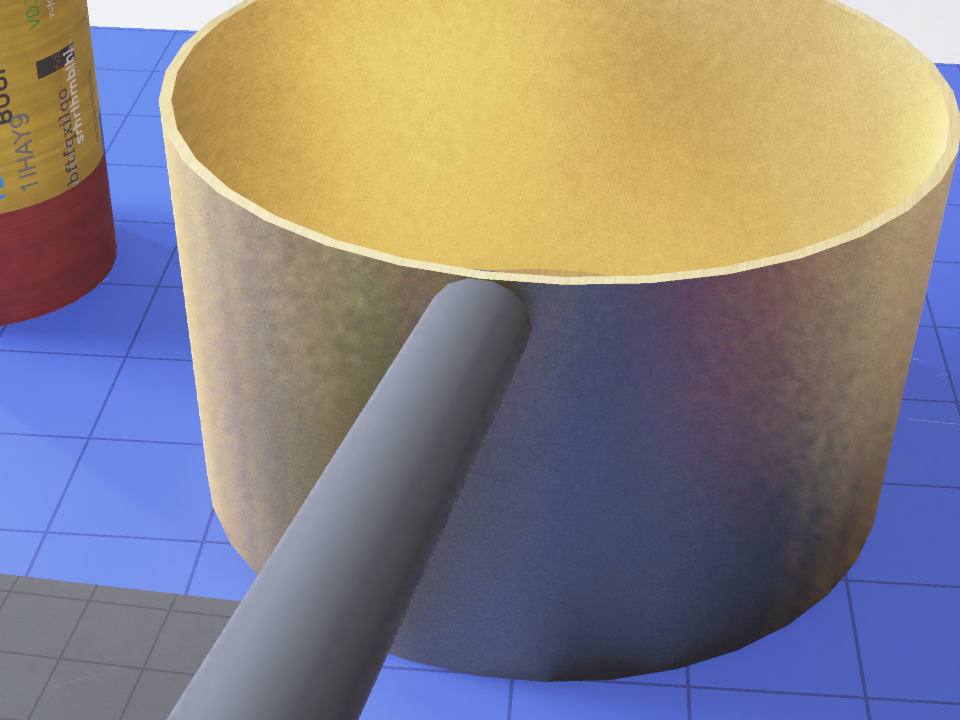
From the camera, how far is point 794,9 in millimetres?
478

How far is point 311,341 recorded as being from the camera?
0.37m

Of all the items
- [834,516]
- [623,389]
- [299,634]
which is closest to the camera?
[299,634]

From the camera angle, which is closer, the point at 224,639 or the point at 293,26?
the point at 224,639

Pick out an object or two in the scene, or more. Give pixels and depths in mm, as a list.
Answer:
- pot [625, 395]: 354 mm

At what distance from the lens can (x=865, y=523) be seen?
436mm

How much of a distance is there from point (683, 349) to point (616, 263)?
0.21 m

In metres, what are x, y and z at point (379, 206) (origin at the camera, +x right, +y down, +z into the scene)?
(-0.032, -0.049, 0.530)

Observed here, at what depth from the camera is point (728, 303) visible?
1.134ft

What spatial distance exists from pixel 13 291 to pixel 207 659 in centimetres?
33.8

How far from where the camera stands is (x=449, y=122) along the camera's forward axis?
526 mm

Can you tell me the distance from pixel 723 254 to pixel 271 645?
0.34m

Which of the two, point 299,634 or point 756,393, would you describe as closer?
point 299,634

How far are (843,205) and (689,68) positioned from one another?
0.07 m

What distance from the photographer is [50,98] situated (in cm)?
50.7

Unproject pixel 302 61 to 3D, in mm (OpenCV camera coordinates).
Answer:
(-52, -88, 486)

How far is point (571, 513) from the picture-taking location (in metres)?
0.37

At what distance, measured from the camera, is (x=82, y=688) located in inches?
15.70
